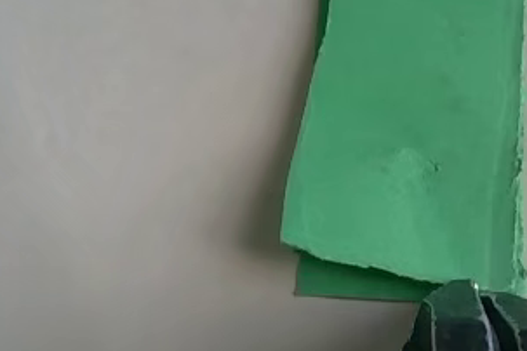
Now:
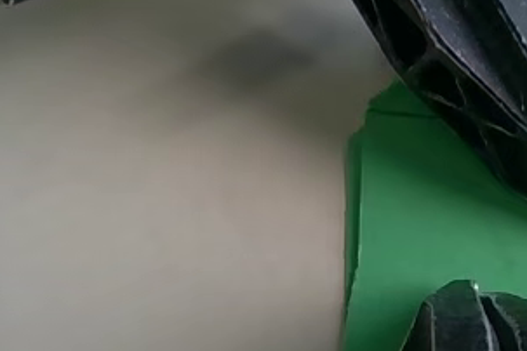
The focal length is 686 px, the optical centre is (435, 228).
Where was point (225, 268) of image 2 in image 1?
[201, 29]
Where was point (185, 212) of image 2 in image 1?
out of view
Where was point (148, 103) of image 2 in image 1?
out of view
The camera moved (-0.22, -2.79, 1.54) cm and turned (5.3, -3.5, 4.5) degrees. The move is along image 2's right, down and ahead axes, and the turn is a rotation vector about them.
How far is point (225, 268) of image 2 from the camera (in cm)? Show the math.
In image 1: (201, 29)
Lens distortion: small
With the camera's turn undone = (201, 29) rotated by (-5.3, 3.5, -4.5) degrees = (239, 116)
Parallax in y = 116 - 268 = -152 px
Pixels from centre = 116 - 228 = -112 px
Depth = (focal length × move down - pixels from centre × move ahead) / parallax = (686 × (-2.79) - (-112) × 1.54) / (-152) = (-1913.94 - (-172.48)) / (-152) = -1741.46 / (-152) = 11.5 cm
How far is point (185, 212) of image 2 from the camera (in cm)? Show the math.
In image 1: out of view, so can't triangulate
Depth by eye ≈ 11.8 cm
